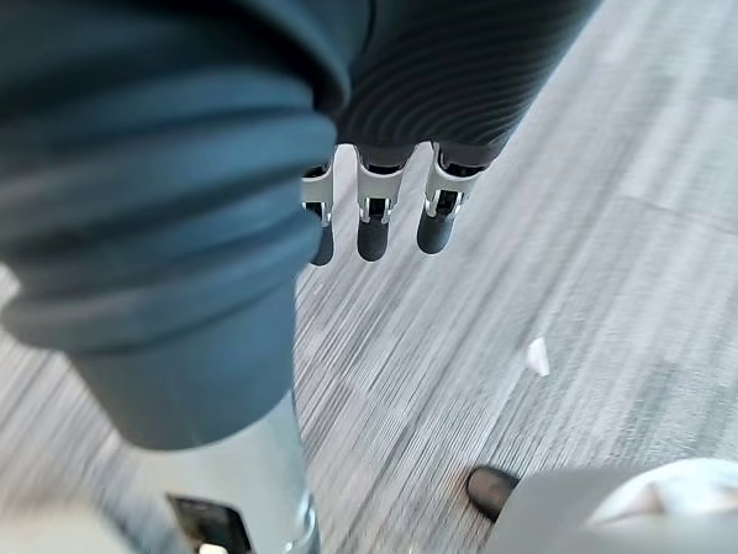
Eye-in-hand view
The surface at (383, 305) — depth?
A. 19.8 cm
B. 58.5 cm
C. 34.0 cm
D. 11.5 cm
B. 58.5 cm
What distance separates the surface at (367, 485) from the camera?
A. 51.5 cm
B. 5.3 cm
C. 11.2 cm
D. 24.1 cm
A. 51.5 cm
Need the farther of the surface at (273, 349) and the surface at (604, 37) from the camera.
A. the surface at (273, 349)
B. the surface at (604, 37)
B. the surface at (604, 37)
